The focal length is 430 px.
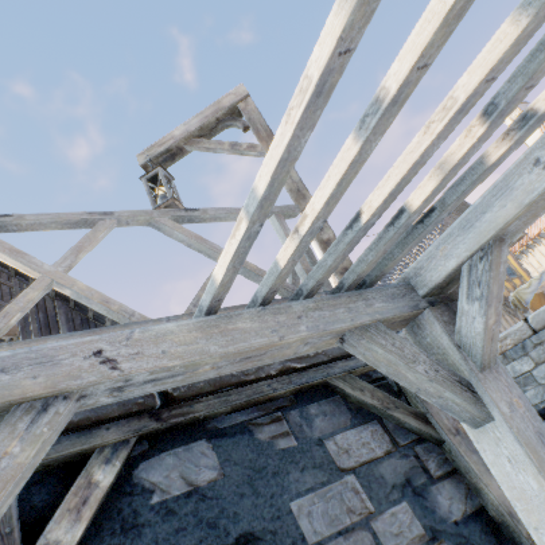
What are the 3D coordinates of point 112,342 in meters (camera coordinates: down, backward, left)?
(0.28, -1.67, 0.64)

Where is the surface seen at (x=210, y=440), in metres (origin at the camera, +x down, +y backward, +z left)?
(0.99, -2.48, 0.37)

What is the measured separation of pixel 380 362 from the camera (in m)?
2.32

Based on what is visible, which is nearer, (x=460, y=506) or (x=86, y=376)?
(x=86, y=376)

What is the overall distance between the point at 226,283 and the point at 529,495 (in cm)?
183

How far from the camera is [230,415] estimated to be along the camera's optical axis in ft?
8.68

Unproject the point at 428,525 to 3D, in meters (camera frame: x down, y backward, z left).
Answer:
(1.48, -2.52, -0.90)

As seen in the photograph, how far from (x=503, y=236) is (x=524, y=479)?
1.21 metres

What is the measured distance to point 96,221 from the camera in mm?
3046

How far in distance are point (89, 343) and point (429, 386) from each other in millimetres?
1697

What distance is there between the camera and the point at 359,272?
2.22 meters

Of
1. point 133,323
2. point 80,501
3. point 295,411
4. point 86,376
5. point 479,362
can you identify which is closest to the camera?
point 86,376

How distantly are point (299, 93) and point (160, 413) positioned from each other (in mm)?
1902

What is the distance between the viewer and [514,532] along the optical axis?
2573 mm

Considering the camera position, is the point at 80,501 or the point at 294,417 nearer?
the point at 80,501

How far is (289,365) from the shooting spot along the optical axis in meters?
2.82

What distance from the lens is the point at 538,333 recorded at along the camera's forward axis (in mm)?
6976

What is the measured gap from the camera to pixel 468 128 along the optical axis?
1657 mm

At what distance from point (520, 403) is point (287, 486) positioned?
1338 millimetres

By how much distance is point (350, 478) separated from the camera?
8.47 feet

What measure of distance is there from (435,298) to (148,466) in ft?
6.22

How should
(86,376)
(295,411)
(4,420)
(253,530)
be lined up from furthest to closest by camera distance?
(295,411) > (253,530) > (86,376) > (4,420)
